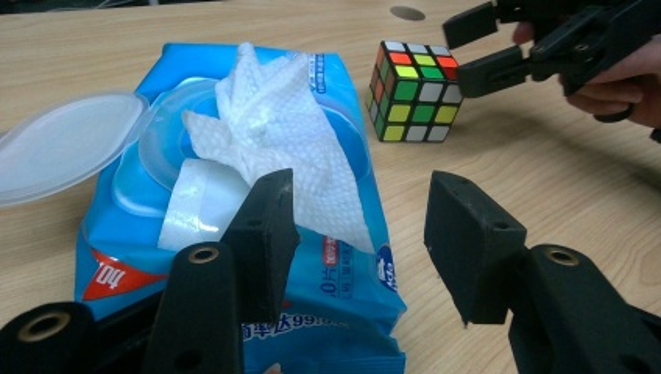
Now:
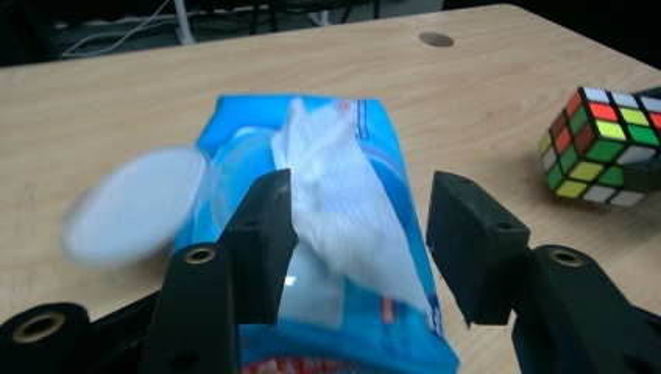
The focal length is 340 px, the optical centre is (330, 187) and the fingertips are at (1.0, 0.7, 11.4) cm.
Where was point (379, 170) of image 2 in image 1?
[333, 120]
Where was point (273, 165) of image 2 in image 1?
[217, 111]
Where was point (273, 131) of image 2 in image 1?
[220, 79]
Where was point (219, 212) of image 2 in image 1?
[147, 152]
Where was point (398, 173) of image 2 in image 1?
[353, 125]
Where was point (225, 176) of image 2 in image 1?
[160, 118]
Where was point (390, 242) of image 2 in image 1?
[338, 187]
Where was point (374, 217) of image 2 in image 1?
[322, 162]
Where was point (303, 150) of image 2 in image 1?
[250, 94]
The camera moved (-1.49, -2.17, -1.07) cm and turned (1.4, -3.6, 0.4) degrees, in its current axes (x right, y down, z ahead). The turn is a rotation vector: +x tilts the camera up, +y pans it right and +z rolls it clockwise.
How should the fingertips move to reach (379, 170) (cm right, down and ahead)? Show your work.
In image 1: (333, 120)
Lens distortion: small
With the camera's turn undone = (333, 120) rotated by (-1.4, 3.6, -0.4) degrees = (354, 128)
Parallax in y = 128 - 170 = -42 px
Pixels from centre = 128 - 187 = -59 px
Depth = (focal length * move down - pixels from centre * move ahead) / parallax = (340 * (-2.17) - (-59) * (-1.07)) / (-42) = (-737.8 - 63.13) / (-42) = -800.93 / (-42) = 19.1 cm
Right of the camera = (x - centre x) * depth / focal length = (379 - 330) * 19.1 / 340 = 2.8 cm
Down from the camera = (y - centre y) * depth / focal length = (170 - 187) * 19.1 / 340 = -1.0 cm
Offset = (right, down, depth) - fingertips = (2.8, -1.0, 19.1) - (1.0, 0.7, 11.4) = (1.8, -1.7, 7.7) cm
Between the fingers? no
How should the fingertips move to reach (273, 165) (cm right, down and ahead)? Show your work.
In image 1: (217, 111)
Lens distortion: small
With the camera's turn undone = (217, 111) rotated by (-1.4, 3.6, -0.4) degrees = (240, 122)
Parallax in y = 122 - 165 = -43 px
Pixels from centre = 122 - 187 = -65 px
Depth = (focal length * move down - pixels from centre * move ahead) / parallax = (340 * (-2.17) - (-65) * (-1.07)) / (-43) = (-737.8 - 69.55) / (-43) = -807.35 / (-43) = 18.8 cm
Right of the camera = (x - centre x) * depth / focal length = (273 - 330) * 18.8 / 340 = -3.2 cm
Down from the camera = (y - centre y) * depth / focal length = (165 - 187) * 18.8 / 340 = -1.2 cm
Offset = (right, down, depth) - fingertips = (-3.2, -1.2, 18.8) - (1.0, 0.7, 11.4) = (-4.2, -1.9, 7.4) cm
Between the fingers? no
